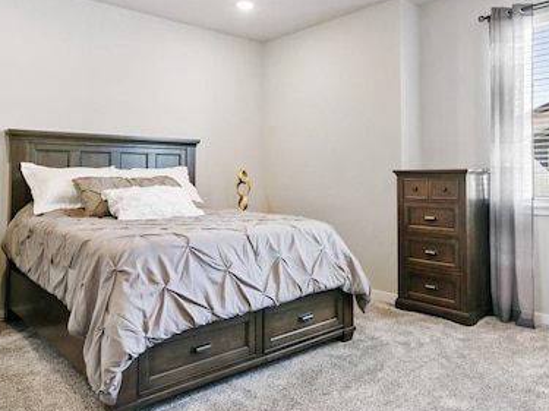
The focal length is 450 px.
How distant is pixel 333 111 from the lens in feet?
14.6

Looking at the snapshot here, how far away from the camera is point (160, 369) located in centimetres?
220

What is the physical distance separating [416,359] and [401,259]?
3.80ft

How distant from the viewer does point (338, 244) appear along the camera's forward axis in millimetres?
2883

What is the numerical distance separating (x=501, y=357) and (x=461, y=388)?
0.55 m

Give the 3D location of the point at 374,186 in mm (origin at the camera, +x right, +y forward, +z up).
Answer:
(922, 4070, 174)

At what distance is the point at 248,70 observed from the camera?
16.9 ft

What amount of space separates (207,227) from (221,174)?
238 cm

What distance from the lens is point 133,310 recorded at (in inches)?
79.9

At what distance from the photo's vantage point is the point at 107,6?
4255mm

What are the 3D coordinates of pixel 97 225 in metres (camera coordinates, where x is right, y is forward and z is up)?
(-1.04, 2.84, -0.12)

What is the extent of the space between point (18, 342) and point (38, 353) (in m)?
0.30

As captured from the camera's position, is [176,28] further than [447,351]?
Yes

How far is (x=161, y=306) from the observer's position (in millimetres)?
2115

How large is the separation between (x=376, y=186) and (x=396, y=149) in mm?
381

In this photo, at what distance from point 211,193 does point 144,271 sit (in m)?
2.83

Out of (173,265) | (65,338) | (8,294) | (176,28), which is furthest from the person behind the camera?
(176,28)

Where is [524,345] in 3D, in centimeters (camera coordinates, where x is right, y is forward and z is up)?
(161, 275, -91)

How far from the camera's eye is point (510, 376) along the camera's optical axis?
91.1 inches

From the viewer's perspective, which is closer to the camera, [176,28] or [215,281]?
[215,281]

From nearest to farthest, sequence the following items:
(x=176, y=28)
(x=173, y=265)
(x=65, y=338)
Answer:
(x=173, y=265) → (x=65, y=338) → (x=176, y=28)

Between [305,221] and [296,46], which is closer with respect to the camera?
[305,221]

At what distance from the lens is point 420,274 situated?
350 centimetres
